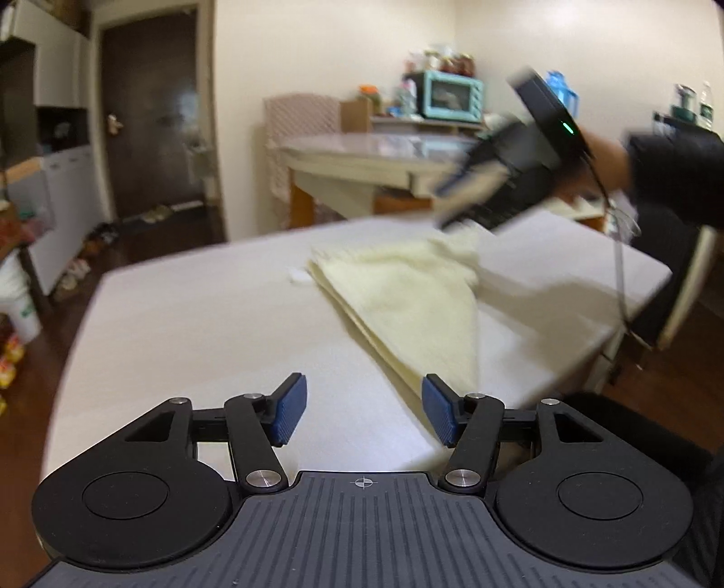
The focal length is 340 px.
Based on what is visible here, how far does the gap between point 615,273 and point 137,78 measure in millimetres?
3601

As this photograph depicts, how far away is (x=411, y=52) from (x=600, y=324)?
2.170 meters

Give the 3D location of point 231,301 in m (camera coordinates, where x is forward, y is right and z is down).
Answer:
(0.313, -0.128, 0.002)

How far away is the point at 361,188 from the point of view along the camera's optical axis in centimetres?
64.7

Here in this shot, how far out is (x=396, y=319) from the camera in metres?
0.288

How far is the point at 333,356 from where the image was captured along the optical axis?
0.247 meters

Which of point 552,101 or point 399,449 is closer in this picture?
point 399,449

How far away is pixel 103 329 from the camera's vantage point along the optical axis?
10.29 inches

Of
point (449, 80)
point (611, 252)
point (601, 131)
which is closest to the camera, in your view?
point (611, 252)

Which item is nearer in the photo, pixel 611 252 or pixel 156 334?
pixel 156 334

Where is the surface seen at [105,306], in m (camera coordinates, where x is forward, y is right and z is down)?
(0.299, -0.288, 0.008)

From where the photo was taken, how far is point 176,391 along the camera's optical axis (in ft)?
0.674

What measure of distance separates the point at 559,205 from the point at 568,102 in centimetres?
59.4

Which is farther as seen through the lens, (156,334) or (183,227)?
(183,227)

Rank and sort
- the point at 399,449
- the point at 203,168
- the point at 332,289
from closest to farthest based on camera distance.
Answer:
the point at 399,449 → the point at 332,289 → the point at 203,168

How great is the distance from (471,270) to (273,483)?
13.08 inches

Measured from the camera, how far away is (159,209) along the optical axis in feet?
8.973

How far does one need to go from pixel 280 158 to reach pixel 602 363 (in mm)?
809

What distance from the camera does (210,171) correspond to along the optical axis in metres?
2.502

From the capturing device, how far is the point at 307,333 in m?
0.270

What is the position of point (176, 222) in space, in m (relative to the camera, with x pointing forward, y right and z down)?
(2.594, -1.631, -0.667)

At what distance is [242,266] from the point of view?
0.381 m

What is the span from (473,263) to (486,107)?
1.966 meters
